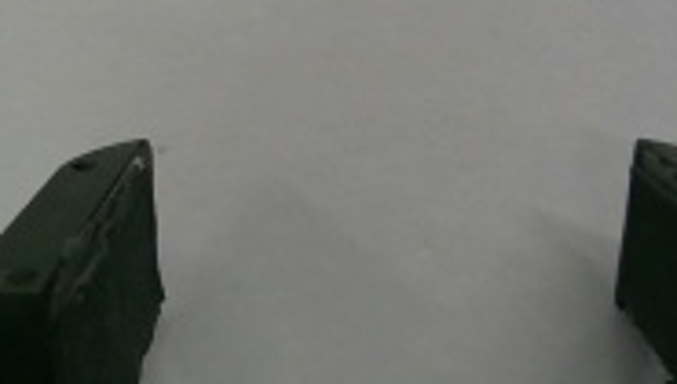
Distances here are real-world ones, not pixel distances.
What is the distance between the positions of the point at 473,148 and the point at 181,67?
0.049 metres

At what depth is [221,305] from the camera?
113 millimetres

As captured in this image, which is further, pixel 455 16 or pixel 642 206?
pixel 455 16

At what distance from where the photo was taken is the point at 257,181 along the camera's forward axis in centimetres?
12.0

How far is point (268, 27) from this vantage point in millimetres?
132

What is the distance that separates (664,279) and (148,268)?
0.057 meters

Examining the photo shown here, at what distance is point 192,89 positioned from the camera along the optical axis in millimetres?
127

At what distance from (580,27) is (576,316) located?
4.9 cm

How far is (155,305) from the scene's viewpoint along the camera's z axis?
10.8 cm

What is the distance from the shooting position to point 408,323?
0.366 feet

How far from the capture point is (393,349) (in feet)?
0.362

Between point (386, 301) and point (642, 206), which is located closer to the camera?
point (642, 206)

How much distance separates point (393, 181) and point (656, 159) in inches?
1.61

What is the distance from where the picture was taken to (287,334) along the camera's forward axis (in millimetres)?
111

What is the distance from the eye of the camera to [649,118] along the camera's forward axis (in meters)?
0.125

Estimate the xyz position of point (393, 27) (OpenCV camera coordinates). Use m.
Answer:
(0.009, -0.028, 0.132)

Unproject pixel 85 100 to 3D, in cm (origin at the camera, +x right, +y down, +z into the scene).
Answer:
(-4.1, -1.5, 12.6)

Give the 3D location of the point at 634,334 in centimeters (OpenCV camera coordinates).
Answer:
(4.1, 1.9, 11.1)

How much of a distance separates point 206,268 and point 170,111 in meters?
0.027
